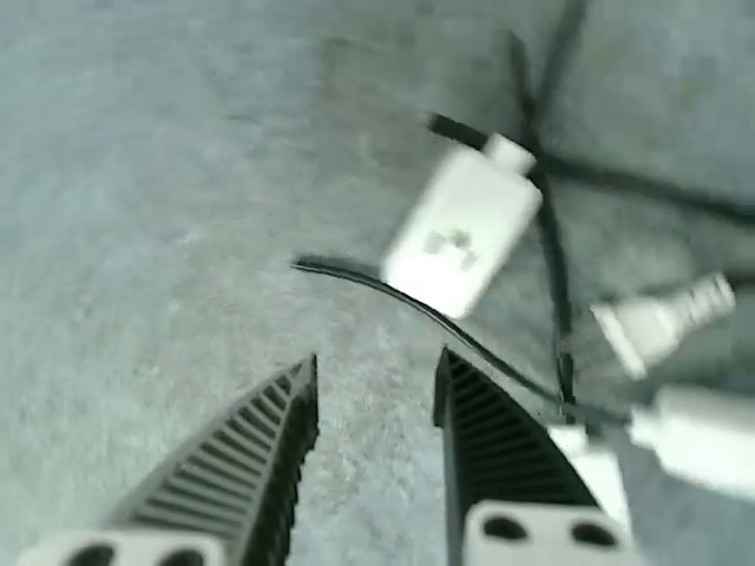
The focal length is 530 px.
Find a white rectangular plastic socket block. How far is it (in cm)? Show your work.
Pixel: (478, 205)
Endpoints: (421, 300), (501, 165)
Span in pixels = sqrt((501 - 421)^2 + (300 - 165)^2) = 157 px
Actual span: about 4.9 cm
Depth = focal length * actual span / span in pixels = 530 * 4.9 / 157 = 16.5 cm
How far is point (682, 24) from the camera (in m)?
0.16
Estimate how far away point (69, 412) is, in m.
0.25
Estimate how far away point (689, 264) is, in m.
0.17
